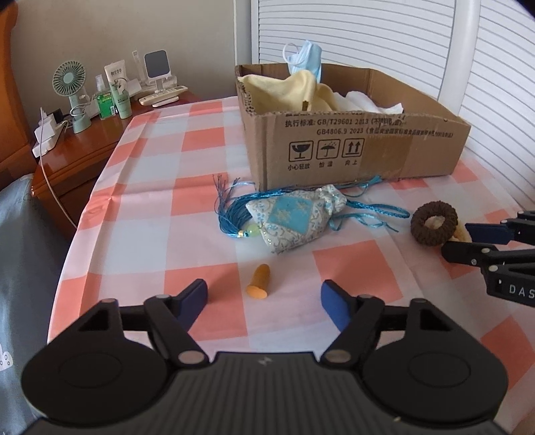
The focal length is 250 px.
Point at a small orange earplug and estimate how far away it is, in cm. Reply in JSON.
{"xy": [259, 280], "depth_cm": 15.9}
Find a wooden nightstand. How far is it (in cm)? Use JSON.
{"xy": [77, 157], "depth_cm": 41.4}
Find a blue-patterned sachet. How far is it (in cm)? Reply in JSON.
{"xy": [294, 221], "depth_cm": 18.2}
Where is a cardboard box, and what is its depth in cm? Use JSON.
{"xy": [334, 150], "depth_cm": 20.1}
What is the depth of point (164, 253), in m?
0.184
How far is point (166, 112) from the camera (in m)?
0.384
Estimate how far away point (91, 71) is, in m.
0.561
